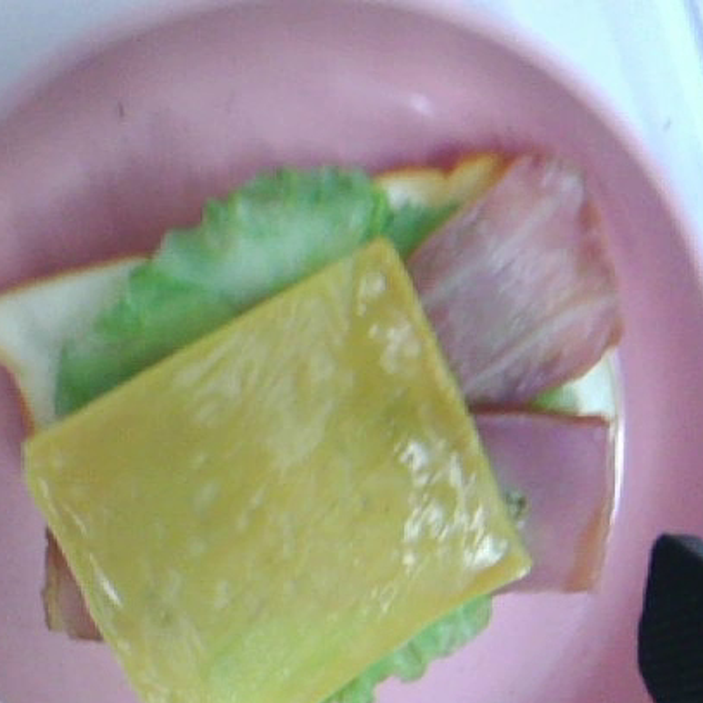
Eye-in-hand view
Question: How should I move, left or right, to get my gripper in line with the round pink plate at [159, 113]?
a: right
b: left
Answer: b: left

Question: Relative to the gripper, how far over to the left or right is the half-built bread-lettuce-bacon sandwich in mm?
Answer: right 2 millimeters

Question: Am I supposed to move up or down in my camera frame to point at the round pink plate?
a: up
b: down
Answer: a: up

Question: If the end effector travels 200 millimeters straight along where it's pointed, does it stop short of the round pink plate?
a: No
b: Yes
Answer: a: No

